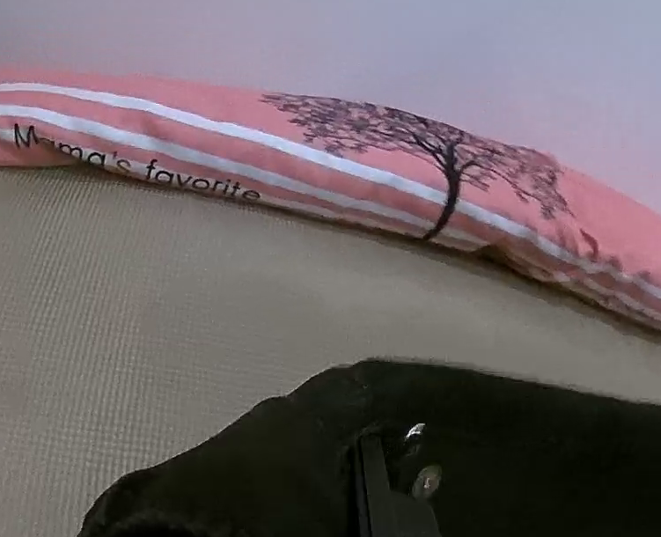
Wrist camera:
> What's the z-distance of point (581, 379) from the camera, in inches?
14.9 in.
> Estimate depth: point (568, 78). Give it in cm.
Depth: 49.1 cm.
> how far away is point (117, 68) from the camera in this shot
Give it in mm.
I'd estimate 460 mm.
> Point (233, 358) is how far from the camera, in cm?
Somewhere near 27.0 cm.
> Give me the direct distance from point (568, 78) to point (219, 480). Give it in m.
About 0.538 m, straight-line.
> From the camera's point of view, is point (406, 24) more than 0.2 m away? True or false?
True.
